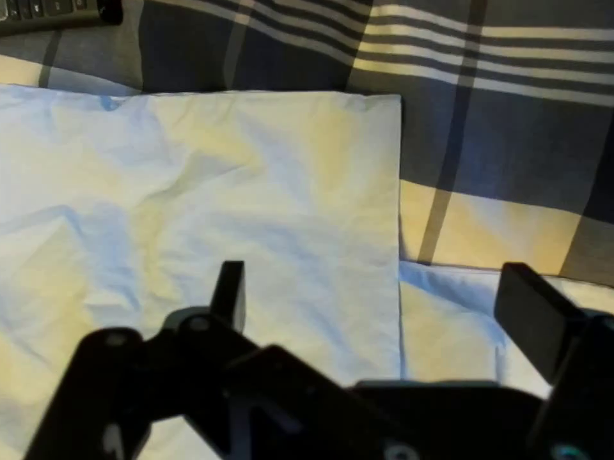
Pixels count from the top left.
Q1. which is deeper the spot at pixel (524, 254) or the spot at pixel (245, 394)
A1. spot at pixel (524, 254)

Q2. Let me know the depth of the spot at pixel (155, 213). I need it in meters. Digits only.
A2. 0.307

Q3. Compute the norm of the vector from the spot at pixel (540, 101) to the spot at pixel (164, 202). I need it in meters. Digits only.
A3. 0.235

